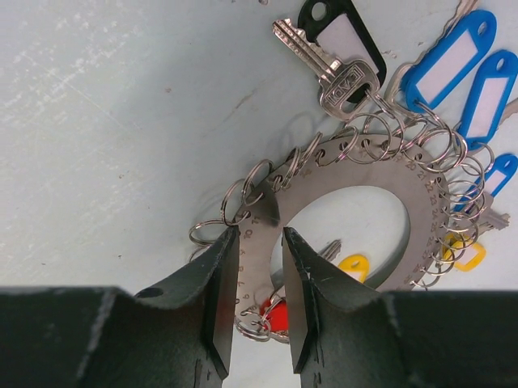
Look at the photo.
In the left-right direction, the yellow tag at (354,266) is displaced from the claw by 5.8cm to the right.
Aligning the TCP with the silver key at (341,80) requires a shift to the right.
